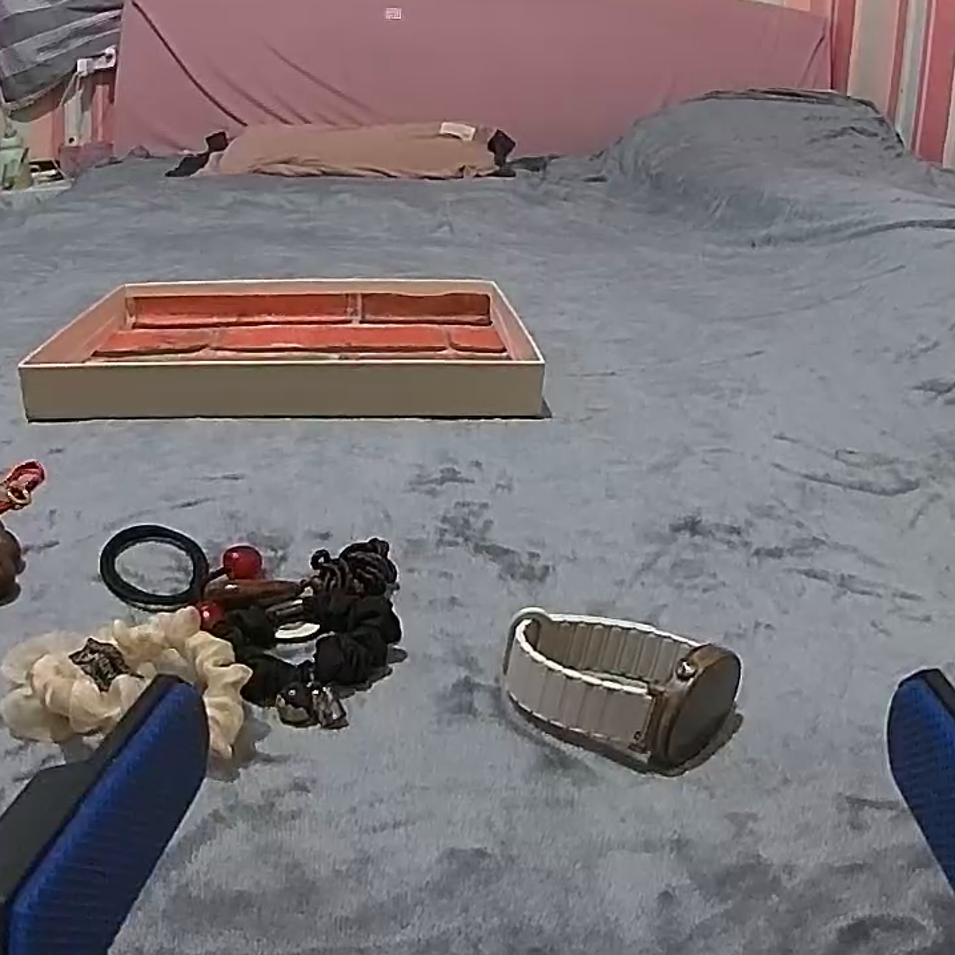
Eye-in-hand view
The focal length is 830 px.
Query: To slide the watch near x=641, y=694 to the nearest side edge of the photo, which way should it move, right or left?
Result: Right.
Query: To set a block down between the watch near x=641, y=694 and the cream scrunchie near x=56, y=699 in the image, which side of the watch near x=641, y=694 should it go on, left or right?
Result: Left.
